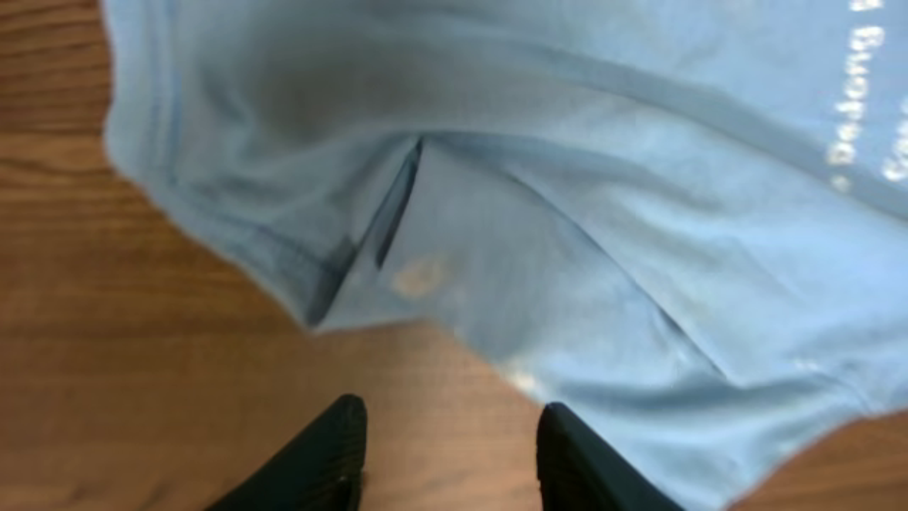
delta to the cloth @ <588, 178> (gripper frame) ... right 46 mm, up 27 mm, forward 83 mm
